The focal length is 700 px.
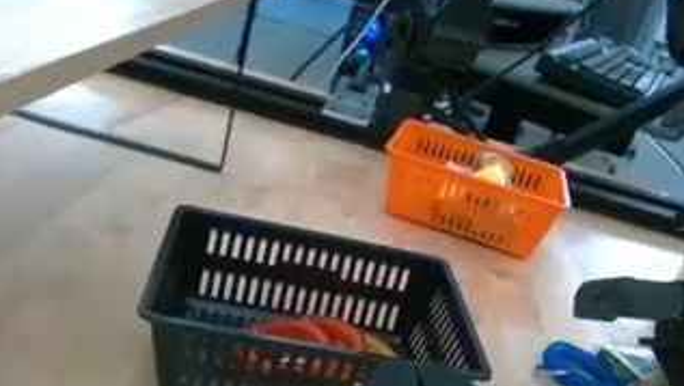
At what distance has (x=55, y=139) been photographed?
1.868 feet

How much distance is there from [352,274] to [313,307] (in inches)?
1.17

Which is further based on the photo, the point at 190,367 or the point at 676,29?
the point at 676,29

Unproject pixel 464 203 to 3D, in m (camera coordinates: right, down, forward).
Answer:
(0.101, 0.010, 0.574)

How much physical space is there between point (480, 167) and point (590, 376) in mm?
254

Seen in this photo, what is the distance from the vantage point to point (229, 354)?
0.982 feet

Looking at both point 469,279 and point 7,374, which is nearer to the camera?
point 7,374

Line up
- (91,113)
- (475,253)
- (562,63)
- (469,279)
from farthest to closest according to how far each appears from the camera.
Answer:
(562,63), (91,113), (475,253), (469,279)

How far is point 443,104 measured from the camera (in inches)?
30.11

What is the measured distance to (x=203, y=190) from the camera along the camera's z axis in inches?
21.57

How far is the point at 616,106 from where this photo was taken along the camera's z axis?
3.068 feet

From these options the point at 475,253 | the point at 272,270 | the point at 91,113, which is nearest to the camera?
the point at 272,270

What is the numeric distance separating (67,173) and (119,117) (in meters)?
0.14

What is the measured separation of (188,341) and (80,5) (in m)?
0.17

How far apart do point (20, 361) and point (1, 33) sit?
151mm

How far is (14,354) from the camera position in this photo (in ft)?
1.07

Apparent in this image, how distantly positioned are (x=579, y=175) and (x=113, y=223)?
53.1 cm

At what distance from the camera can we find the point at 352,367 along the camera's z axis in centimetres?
30.5

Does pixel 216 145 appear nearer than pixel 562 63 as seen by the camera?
Yes

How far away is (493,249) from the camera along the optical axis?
0.58 m

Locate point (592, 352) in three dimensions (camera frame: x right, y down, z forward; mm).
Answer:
(170, 109, 464)

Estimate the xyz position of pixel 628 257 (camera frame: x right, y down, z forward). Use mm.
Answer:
(268, 61, 647)

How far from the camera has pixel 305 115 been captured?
29.71 inches
